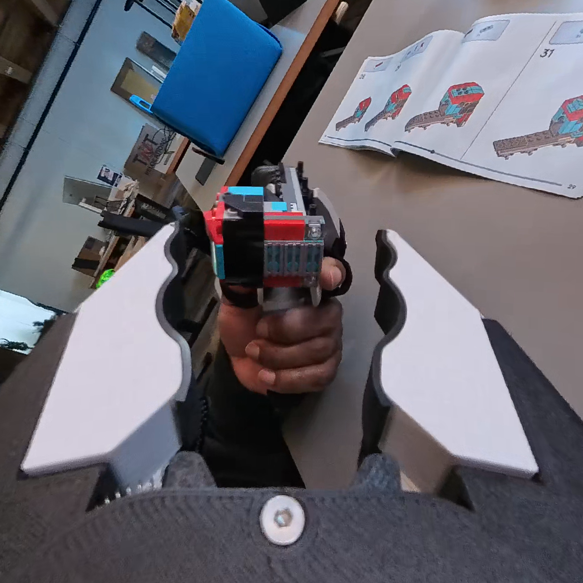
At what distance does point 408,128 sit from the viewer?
0.33m

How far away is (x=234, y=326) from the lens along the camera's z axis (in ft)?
0.95

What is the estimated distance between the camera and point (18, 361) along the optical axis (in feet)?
6.56

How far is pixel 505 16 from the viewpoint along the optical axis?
0.29 m

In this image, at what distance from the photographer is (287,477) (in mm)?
336

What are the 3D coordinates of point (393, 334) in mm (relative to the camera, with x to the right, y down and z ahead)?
(23, 9, 88)

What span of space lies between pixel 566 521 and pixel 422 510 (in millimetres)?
23

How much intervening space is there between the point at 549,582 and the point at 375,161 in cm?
39.1

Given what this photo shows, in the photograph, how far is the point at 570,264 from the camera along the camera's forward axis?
20.6 cm

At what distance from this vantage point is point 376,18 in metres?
0.53

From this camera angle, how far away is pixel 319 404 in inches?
12.95

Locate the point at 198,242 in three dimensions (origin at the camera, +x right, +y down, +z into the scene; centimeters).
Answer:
(-37.6, -20.3, 149.0)

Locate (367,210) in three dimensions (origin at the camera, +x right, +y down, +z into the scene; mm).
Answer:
(75, -83, 375)

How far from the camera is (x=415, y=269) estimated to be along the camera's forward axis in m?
0.11
